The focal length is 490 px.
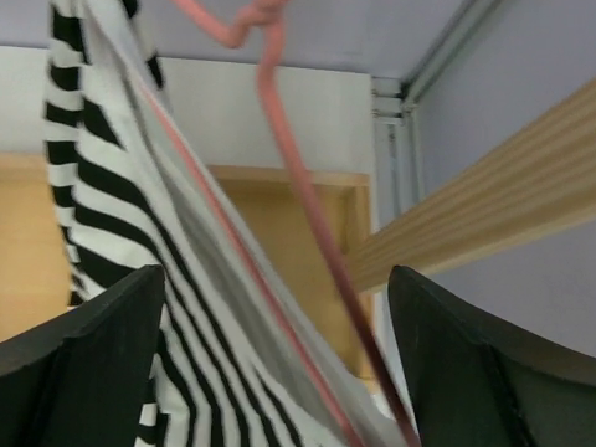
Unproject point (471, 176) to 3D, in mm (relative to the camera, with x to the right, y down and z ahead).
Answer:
(94, -25, 266)

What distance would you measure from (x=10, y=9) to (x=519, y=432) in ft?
2.065

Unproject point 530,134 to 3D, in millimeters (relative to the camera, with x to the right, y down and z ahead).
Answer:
(102, -39, 216)

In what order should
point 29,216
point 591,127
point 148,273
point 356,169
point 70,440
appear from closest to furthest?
point 70,440, point 148,273, point 591,127, point 29,216, point 356,169

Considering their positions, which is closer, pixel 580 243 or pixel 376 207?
pixel 580 243

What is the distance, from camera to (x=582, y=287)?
0.381 metres

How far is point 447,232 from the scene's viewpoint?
290mm

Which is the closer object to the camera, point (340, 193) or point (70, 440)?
point (70, 440)

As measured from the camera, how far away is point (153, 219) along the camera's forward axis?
0.915 ft

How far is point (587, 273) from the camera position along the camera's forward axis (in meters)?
0.377

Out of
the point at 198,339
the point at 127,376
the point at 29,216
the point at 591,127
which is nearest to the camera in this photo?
the point at 127,376

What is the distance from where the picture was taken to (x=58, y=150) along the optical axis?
30.2 cm

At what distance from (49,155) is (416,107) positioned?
50.3 centimetres

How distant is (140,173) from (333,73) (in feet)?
1.478

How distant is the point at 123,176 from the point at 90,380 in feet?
0.628

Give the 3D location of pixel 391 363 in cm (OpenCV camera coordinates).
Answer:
(10.7, 15.9, 56.4)

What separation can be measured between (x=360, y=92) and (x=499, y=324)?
58.5cm

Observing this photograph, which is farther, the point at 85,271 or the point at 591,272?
the point at 591,272

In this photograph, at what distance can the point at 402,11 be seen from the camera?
54.0cm

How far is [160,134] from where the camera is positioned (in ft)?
0.776

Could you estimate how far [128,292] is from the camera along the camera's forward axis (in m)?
0.115

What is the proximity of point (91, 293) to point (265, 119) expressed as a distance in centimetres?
35.2

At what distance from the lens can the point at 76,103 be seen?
10.20 inches
